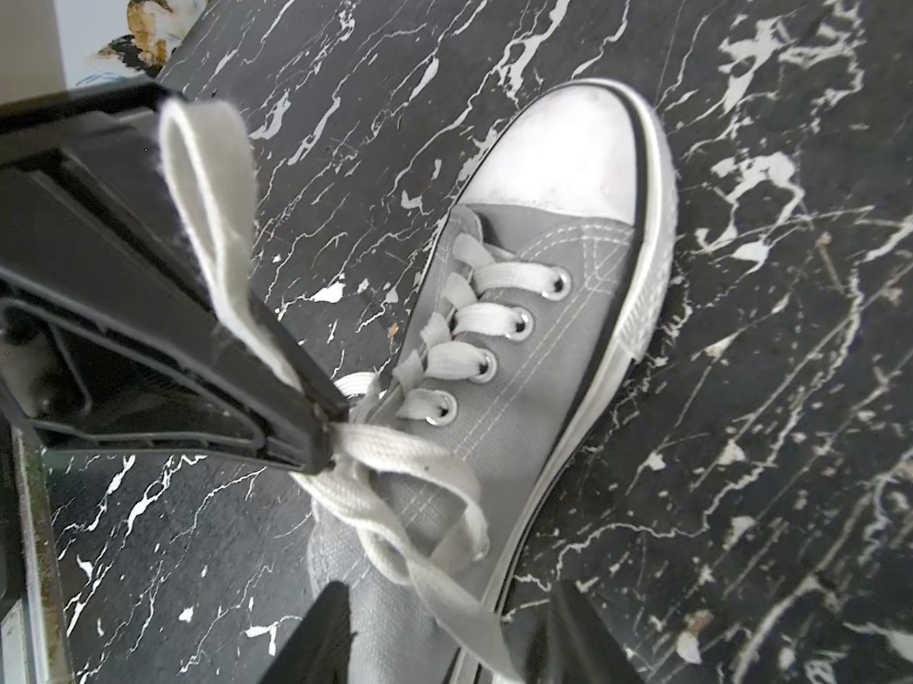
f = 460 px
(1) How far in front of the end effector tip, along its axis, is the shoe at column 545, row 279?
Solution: The shoe at column 545, row 279: 6.8 centimetres.
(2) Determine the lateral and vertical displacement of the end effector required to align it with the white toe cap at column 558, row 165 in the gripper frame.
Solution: Move 2.9 centimetres right and 7.0 centimetres up.
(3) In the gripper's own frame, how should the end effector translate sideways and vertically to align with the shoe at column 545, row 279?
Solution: Shift 2.2 centimetres right and 4.3 centimetres up.
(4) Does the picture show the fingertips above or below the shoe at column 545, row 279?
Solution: The fingertips appear below the shoe at column 545, row 279 in the picture.
